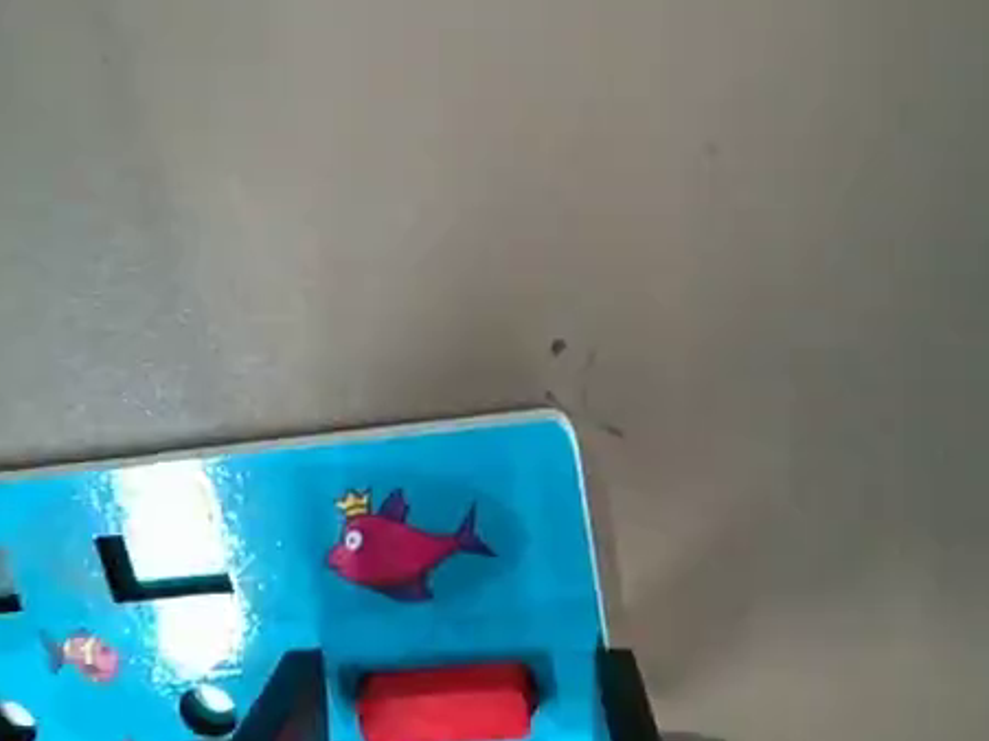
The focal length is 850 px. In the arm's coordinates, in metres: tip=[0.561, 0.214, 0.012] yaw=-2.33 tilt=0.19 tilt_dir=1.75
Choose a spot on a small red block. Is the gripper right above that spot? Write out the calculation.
Small red block: pixel (468, 702)
Going straight down, the gripper lands at: (467, 671)
Gap right in the picture ≈ 0.001 m
Gap up in the picture ≈ -0.005 m
Picture right, in the arm's axes = (cos(yaw), sin(yaw)) = (cos(-2.33), sin(-2.33)) = (-0.688, -0.725)
Picture up, in the arm's axes = (-sin(yaw), cos(yaw)) = (0.725, -0.688)
Move = gap right × picture right + gap up × picture up = 0.001 × (-0.688, -0.725) + (-0.005) × (0.725, -0.688) = (-0.004, 0.003) m
Goal = tip + move = (0.561, 0.214) + (-0.004, 0.003) = (0.557, 0.217) m
Distance to move = √((-0.004)² + 0.003²) = 0.005 m
Lined up (within 0.02 m)? 0.005 < 0.02, so yes
